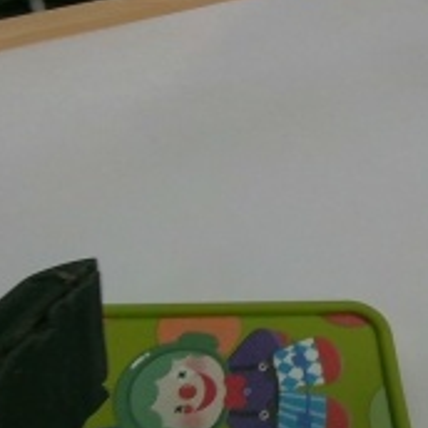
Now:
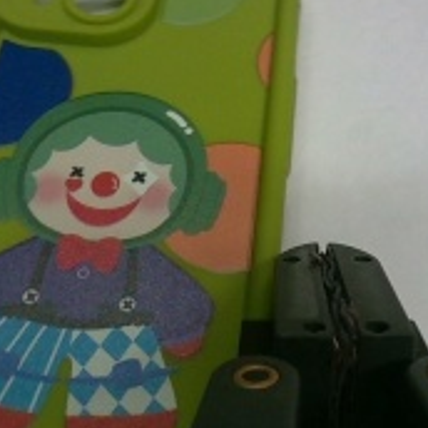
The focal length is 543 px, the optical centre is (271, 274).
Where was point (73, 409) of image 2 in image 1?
out of view
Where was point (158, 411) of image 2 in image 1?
out of view
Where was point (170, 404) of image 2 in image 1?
out of view
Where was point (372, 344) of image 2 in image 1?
on the gripper
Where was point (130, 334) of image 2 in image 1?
out of view
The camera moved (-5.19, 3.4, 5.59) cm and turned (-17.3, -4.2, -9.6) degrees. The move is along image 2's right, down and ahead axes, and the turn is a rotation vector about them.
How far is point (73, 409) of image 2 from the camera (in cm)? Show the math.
Match in image 1: out of view, so can't triangulate
Estimated depth: about 9.6 cm
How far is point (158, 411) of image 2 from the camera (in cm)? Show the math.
Match in image 1: out of view, so can't triangulate
Estimated depth: about 9.6 cm
